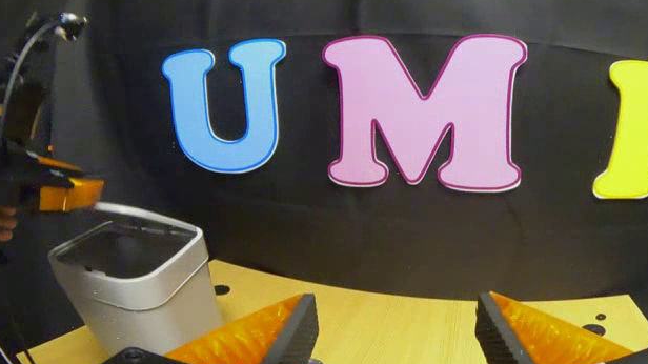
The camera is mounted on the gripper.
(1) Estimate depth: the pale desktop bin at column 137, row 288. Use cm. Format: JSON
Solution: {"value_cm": 33.1}
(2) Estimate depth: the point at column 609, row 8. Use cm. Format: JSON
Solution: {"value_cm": 34.6}
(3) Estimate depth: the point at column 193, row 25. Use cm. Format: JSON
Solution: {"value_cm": 65.0}
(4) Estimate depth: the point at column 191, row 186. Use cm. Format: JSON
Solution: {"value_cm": 80.4}
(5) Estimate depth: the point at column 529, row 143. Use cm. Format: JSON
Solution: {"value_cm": 48.6}
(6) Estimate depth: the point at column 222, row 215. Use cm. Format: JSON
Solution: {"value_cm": 81.0}
